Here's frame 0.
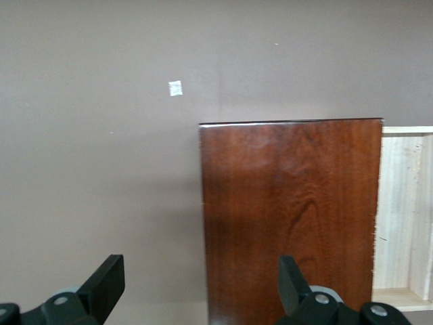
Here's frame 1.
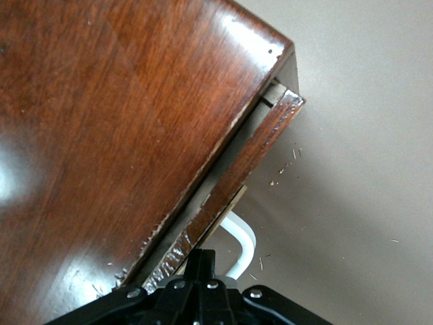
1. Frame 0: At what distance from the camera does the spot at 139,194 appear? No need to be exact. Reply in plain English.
The depth is 58 cm.
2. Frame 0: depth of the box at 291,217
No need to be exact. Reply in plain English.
Maybe 38 cm.
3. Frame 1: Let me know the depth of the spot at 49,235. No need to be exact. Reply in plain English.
Approximately 13 cm.
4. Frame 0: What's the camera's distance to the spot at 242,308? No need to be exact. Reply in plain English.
40 cm or so.
